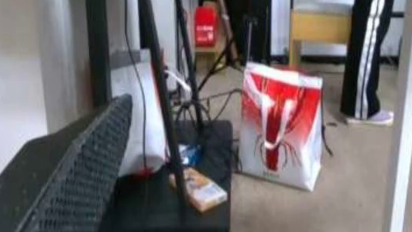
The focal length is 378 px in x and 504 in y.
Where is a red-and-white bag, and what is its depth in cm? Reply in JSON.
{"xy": [281, 124], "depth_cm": 131.2}
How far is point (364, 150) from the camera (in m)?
1.63
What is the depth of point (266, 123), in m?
1.33
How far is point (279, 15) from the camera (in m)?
2.92
